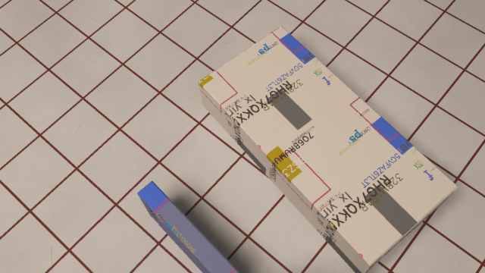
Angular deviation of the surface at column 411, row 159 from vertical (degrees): 90
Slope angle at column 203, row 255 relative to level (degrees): 1
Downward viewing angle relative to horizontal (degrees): 62
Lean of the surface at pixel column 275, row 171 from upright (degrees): 0
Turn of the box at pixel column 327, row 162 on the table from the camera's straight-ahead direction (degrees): 36
